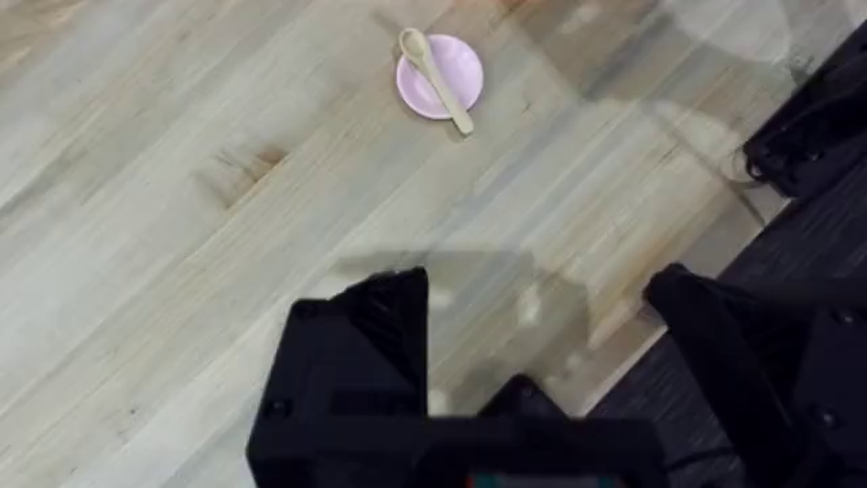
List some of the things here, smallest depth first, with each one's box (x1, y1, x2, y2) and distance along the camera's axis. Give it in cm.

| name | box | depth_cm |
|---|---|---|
| wooden spoon | [398, 28, 474, 136] | 45.1 |
| pink plate | [396, 34, 484, 119] | 45.5 |

